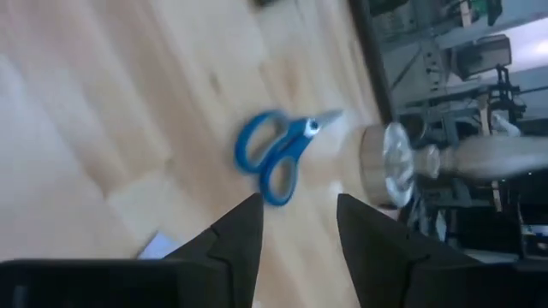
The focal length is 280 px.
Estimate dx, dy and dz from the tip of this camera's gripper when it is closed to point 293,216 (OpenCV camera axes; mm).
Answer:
(6, 38, 147)

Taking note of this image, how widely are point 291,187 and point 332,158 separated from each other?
10.2 centimetres

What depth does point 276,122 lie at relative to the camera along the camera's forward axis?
0.801ft

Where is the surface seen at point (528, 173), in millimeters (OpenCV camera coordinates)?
(290, 20, 314)

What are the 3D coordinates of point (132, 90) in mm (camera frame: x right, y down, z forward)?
(-80, -37, 155)

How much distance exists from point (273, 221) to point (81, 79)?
6.50 inches

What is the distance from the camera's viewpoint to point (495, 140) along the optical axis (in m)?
0.328

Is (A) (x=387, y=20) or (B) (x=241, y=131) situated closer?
(B) (x=241, y=131)

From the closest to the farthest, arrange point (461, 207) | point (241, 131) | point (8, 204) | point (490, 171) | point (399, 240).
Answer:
point (399, 240) < point (8, 204) < point (241, 131) < point (490, 171) < point (461, 207)

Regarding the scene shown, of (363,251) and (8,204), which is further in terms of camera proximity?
(8,204)

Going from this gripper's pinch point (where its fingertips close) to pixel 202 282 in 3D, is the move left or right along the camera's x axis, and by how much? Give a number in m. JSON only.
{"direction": "left", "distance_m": 0.022}

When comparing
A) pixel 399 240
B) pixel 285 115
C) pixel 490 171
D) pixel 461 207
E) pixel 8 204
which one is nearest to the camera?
pixel 399 240

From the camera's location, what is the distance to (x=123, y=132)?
0.492 feet

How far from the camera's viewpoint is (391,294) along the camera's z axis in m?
0.067

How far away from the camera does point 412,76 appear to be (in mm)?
3853

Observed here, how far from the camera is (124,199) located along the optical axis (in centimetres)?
14.7

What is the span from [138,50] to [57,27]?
0.038 m

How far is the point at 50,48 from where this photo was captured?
0.128m

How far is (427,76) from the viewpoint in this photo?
3.776 m

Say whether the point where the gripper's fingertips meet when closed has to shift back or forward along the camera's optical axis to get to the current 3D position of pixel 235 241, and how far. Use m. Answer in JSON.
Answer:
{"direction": "back", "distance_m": 0.042}

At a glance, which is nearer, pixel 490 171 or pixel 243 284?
pixel 243 284

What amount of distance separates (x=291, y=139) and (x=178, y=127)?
10.7cm

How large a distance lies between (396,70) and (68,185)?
376.8cm

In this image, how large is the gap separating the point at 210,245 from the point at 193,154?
12.6cm

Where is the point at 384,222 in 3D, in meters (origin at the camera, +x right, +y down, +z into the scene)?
(0.031, 0.019, 0.079)

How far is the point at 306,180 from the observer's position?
278 millimetres

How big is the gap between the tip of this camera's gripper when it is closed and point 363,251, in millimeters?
33
